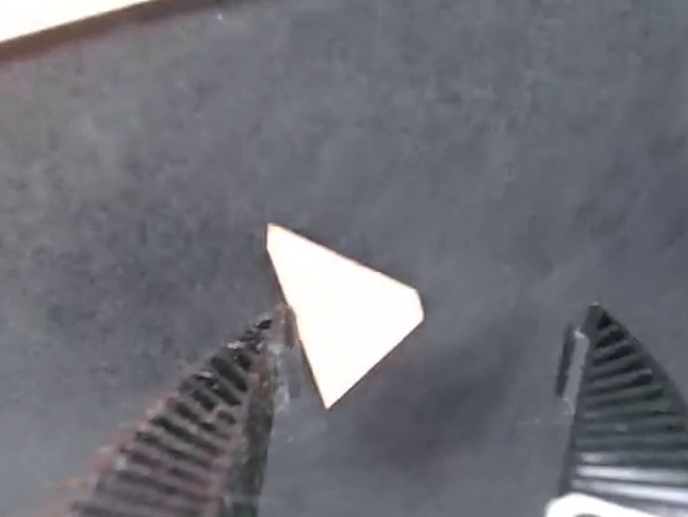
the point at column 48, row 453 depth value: 15.6 cm.
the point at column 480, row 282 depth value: 13.6 cm.
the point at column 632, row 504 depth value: 8.0 cm.
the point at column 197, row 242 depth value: 12.9 cm.
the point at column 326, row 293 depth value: 13.6 cm.
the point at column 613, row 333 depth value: 11.0 cm.
